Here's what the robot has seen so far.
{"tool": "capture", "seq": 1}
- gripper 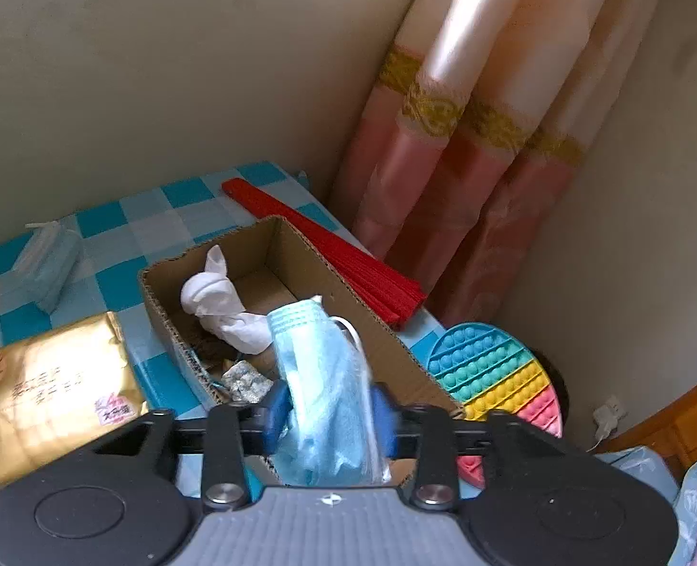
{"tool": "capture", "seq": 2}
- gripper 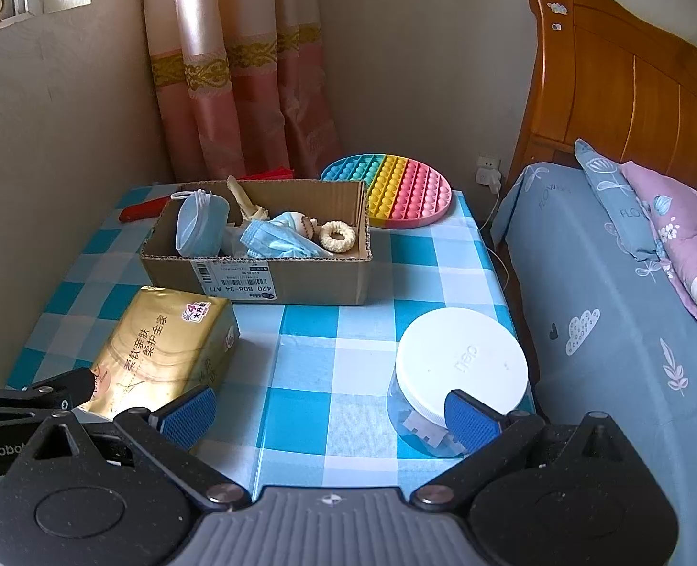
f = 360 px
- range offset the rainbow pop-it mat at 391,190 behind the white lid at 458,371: 26.8 cm.
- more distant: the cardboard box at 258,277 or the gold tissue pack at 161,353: The cardboard box.
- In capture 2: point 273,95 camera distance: 59.8 cm.
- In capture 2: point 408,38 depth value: 87.2 cm.
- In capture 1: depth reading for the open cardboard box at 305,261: 29.8 cm.
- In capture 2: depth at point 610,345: 52.8 cm.
